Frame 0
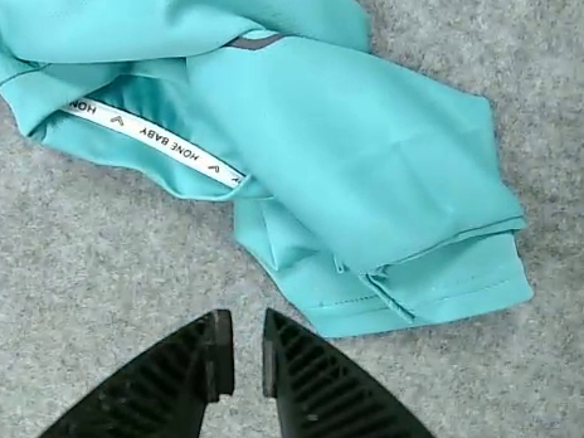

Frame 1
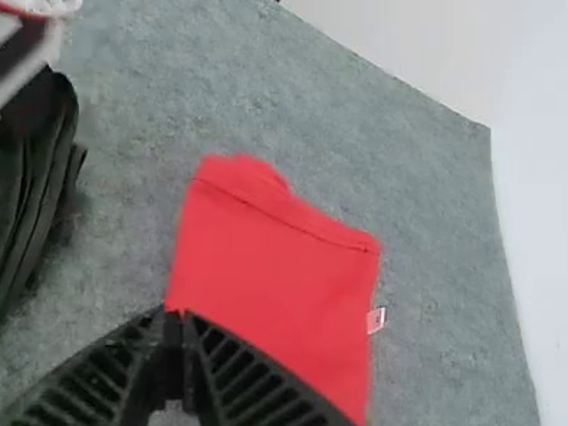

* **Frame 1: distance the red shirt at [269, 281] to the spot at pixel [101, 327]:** 11.5 centimetres
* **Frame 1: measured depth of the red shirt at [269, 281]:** 41.9 centimetres
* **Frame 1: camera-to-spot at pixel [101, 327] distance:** 35.1 centimetres
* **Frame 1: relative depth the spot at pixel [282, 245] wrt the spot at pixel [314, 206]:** -8.2 centimetres
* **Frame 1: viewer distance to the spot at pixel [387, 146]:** 62.8 centimetres
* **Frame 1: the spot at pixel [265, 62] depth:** 56.4 centimetres
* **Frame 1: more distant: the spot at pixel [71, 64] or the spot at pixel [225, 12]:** the spot at pixel [225, 12]
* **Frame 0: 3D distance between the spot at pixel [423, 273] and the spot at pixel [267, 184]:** 7.4 centimetres
